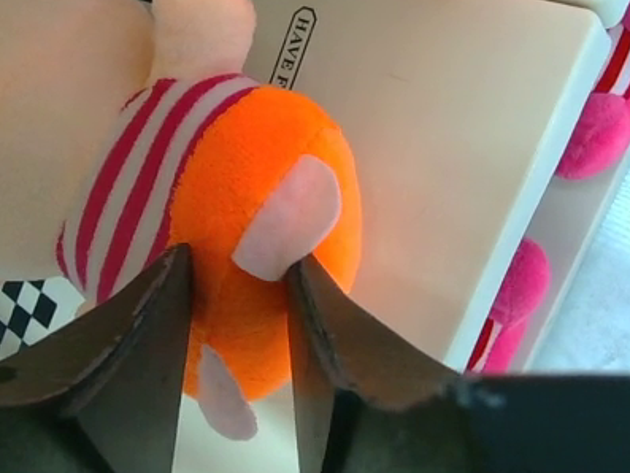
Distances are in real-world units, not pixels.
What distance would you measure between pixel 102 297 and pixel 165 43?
2.92 inches

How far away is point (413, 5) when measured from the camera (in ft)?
0.638

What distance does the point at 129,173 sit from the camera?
0.534 feet

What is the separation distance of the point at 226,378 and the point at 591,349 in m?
0.290

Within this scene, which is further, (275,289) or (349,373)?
(275,289)

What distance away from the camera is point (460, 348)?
18.9cm

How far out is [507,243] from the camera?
7.28 inches

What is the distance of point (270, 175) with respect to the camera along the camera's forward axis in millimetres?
143

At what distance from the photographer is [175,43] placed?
0.567 feet

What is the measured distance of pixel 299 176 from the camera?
0.467ft

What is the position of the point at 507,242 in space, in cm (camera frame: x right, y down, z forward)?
(5.5, 0.1, 18.4)

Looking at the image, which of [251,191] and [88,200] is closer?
[251,191]

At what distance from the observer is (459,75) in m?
0.187

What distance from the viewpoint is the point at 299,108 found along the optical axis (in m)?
0.153

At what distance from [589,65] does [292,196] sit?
0.101m

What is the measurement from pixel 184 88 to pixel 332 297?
0.086 m

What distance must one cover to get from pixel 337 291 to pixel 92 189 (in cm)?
9.0

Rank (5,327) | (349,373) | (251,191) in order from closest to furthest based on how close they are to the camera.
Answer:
(349,373) → (251,191) → (5,327)

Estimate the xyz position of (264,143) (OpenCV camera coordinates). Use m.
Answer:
(-0.012, -0.022, 0.146)

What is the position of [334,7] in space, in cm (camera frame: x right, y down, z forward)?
(0.6, -7.8, 20.7)

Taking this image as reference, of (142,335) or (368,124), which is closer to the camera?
(142,335)

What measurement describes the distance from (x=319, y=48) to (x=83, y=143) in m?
0.086

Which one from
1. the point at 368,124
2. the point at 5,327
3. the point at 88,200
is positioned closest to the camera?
the point at 88,200
